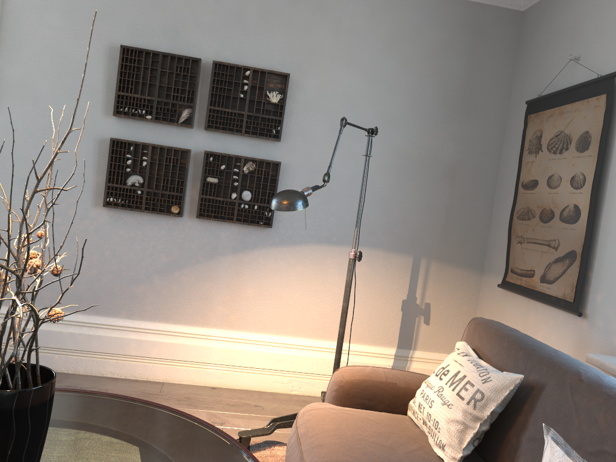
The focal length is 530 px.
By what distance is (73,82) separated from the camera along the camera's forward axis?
10.4 ft

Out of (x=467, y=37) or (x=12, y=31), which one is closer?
(x=12, y=31)

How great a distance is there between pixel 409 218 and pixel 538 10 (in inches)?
59.1

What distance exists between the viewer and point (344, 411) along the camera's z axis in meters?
2.07

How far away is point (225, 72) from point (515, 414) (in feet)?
7.93

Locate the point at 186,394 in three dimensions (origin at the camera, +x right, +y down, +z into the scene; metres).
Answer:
(-0.72, 0.99, 3.14)

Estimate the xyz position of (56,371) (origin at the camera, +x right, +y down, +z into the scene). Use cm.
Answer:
(-152, 87, 322)

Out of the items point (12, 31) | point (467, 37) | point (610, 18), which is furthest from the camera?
point (467, 37)

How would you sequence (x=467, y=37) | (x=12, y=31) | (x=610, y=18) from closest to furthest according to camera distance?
(x=610, y=18) < (x=12, y=31) < (x=467, y=37)

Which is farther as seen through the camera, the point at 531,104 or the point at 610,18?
the point at 531,104

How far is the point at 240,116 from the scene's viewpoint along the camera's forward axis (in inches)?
129

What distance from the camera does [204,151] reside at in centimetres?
328

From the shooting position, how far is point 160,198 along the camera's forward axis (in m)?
3.22

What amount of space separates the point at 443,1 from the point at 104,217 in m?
2.51

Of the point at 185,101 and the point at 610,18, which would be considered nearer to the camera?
the point at 610,18

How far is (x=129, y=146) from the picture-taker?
3205 mm

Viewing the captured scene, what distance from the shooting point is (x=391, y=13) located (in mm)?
3372

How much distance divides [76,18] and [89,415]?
2467 millimetres

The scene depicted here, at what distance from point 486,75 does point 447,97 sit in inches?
11.8

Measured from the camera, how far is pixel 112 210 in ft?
10.6

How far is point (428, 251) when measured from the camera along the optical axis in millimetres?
3496

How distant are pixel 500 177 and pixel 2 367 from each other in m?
3.10

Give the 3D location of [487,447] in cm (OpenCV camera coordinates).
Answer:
(64, 78, 189)
